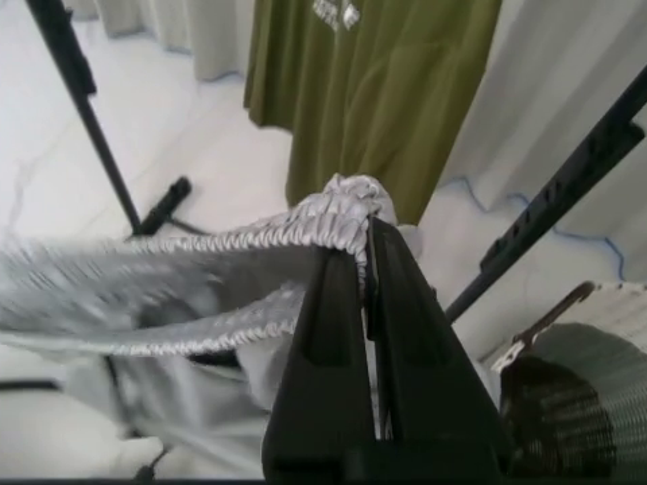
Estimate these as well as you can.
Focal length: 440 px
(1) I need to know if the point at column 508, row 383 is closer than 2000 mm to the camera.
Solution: yes
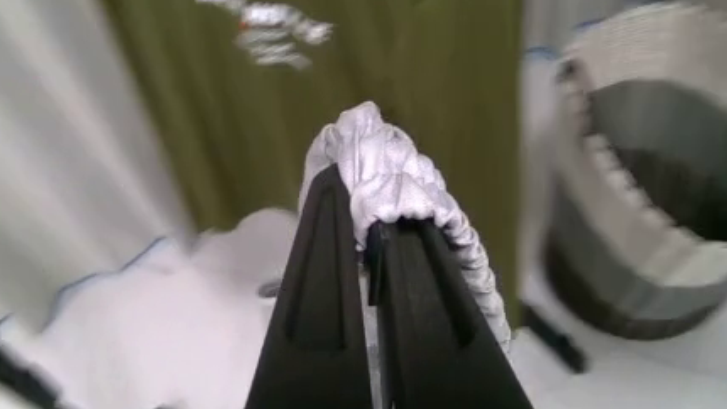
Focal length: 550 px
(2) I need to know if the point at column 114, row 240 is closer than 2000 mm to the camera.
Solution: yes
